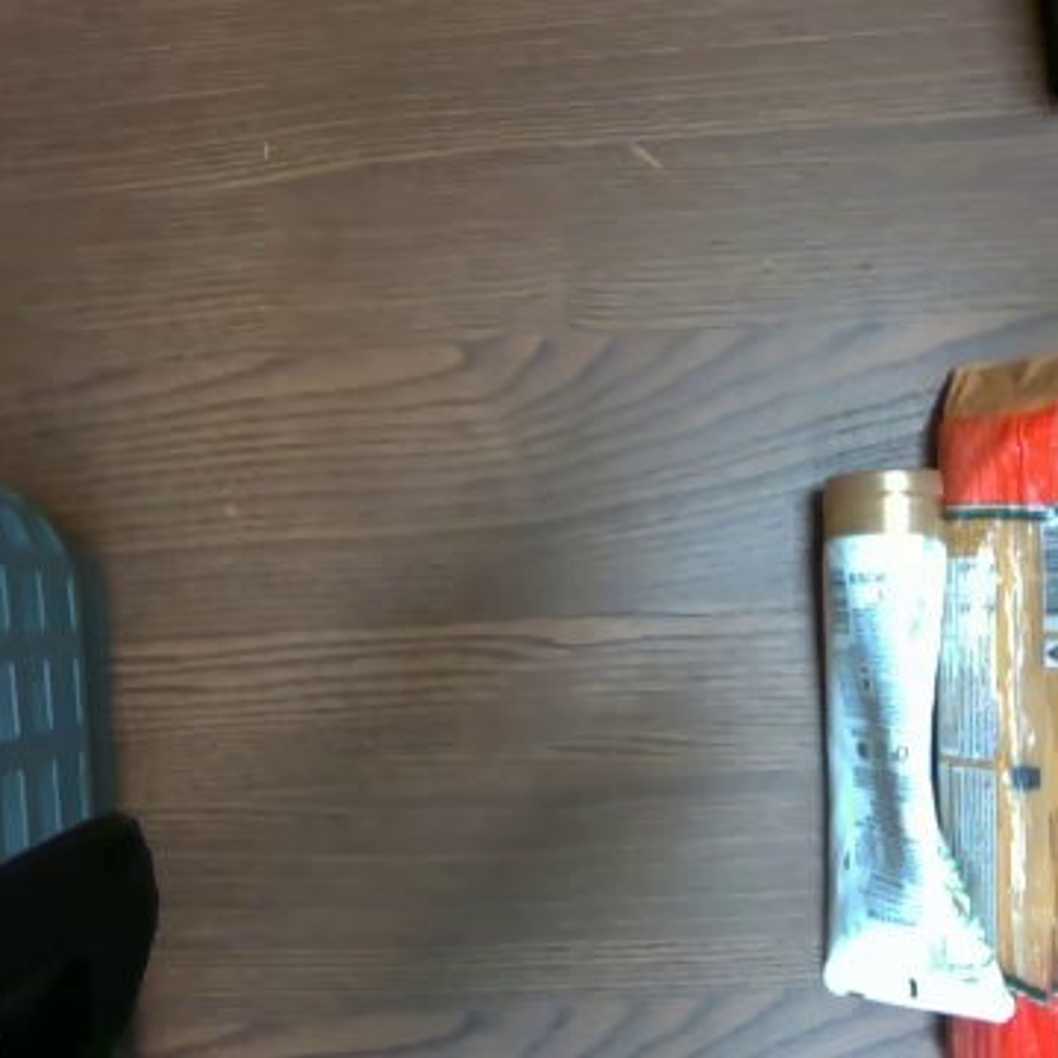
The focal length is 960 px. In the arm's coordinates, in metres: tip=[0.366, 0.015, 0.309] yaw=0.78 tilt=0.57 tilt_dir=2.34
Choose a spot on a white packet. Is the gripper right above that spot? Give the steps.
White packet: at (912, 956)
Where the gripper would land: (636, 694)
Error right in the image: about 0.106 m
Error up in the image: about -0.095 m
Image right, in the arm's axes = (cos(yaw), sin(yaw)) = (cos(0.78), sin(0.78)) = (0.711, 0.703)
Image up, in the arm's axes = (-sin(yaw), cos(yaw)) = (-0.703, 0.711)
Move = error right * image right + error up * image up = 0.106 * (0.711, 0.703) + (-0.095) * (-0.703, 0.711) = (0.142, 0.007) m
Goal = tip + move = (0.366, 0.015) + (0.142, 0.007) = (0.508, 0.022) m
Distance to move = sqrt(0.142^2 + 0.007^2) = 0.142 m
Lined up (within 0.02 m)? 0.142 >= 0.02, so no
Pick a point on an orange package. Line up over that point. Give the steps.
Orange package: at (1047, 430)
Where the gripper would land: (636, 694)
Error right in the image: about 0.159 m
Error up in the image: about 0.106 m
Image right, in the arm's axes = (cos(yaw), sin(yaw)) = (cos(0.78), sin(0.78)) = (0.711, 0.703)
Image up, in the arm's axes = (-sin(yaw), cos(yaw)) = (-0.703, 0.711)
Move = error right * image right + error up * image up = 0.159 * (0.711, 0.703) + 0.106 * (-0.703, 0.711) = (0.039, 0.187) m
Goal = tip + move = (0.366, 0.015) + (0.039, 0.187) = (0.405, 0.202) m
Distance to move = sqrt(0.039^2 + 0.187^2) = 0.191 m
Lined up before moving (within 0.02 m)? 0.191 >= 0.02, so no
